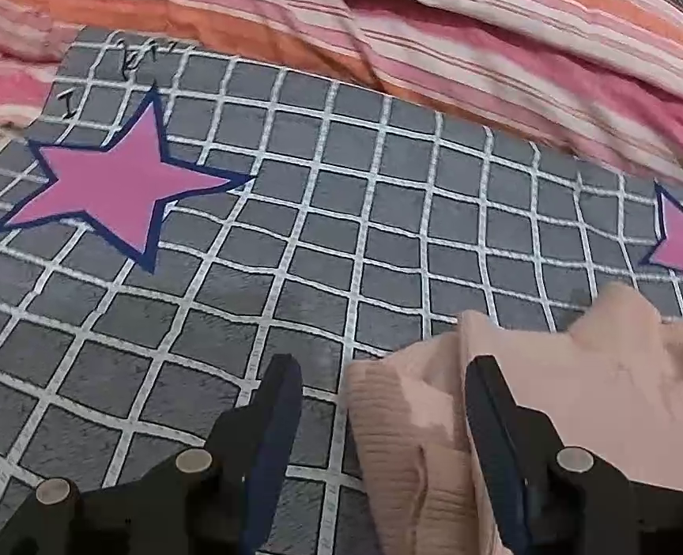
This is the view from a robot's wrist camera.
Query: I'd like the distance from the camera to the sweater at pixel (666,407). In inches, please. Digits only.
Result: 8.3
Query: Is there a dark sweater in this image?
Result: No.
Query: Tell me if the surface at (312,150) is nearer to the camera than 9.3 inches.
Result: No.
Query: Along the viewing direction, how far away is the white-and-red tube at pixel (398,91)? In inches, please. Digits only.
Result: No white-and-red tube in view.
